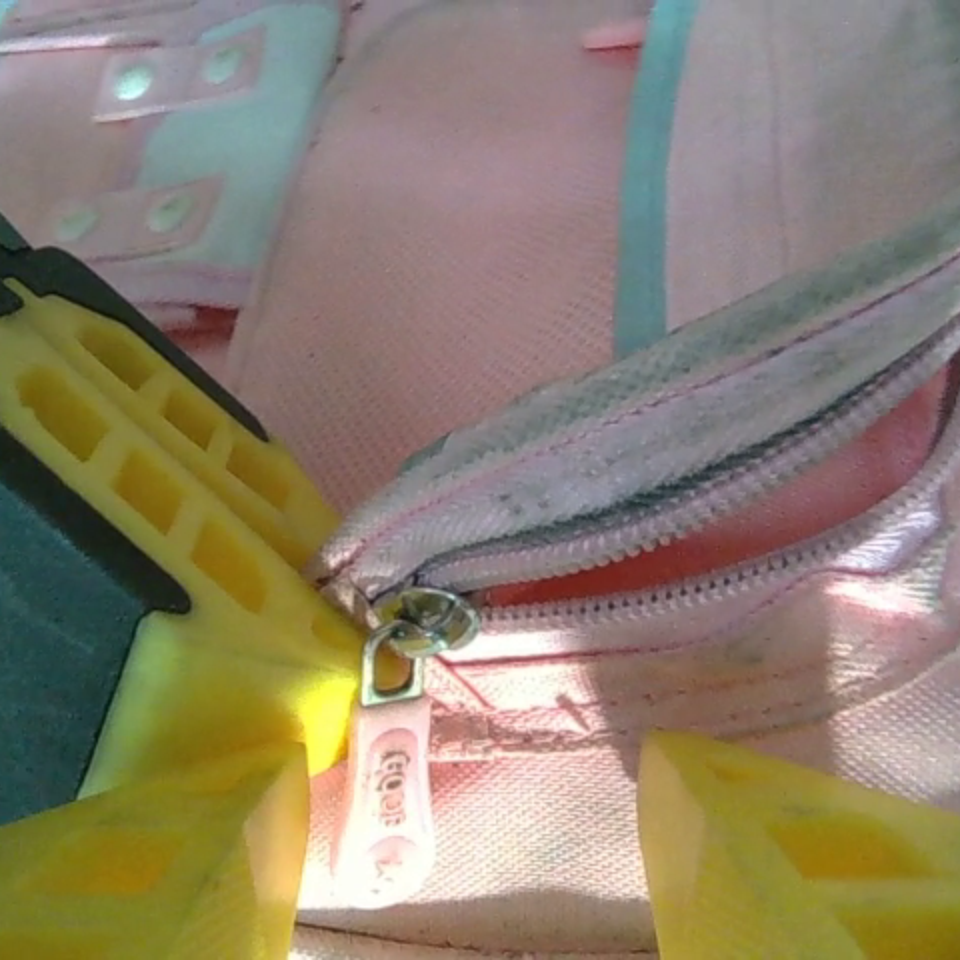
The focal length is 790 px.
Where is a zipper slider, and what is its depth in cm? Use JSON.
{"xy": [385, 845], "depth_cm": 9.1}
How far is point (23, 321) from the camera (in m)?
0.086
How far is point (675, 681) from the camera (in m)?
0.100
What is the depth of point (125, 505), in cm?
7.7
